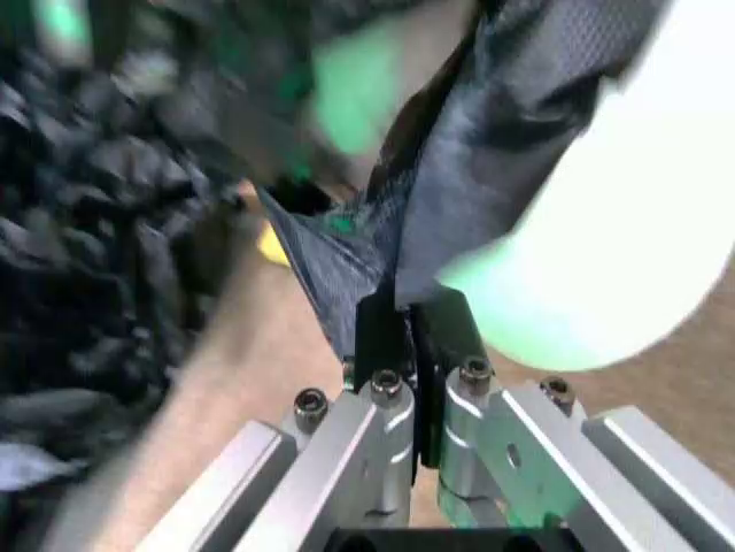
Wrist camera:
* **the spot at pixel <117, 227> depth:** 713 mm.
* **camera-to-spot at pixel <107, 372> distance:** 666 mm.
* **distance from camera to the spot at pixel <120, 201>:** 718 mm.
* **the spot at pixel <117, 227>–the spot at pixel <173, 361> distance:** 232 mm.
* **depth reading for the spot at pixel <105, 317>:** 701 mm.
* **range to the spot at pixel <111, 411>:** 644 mm.
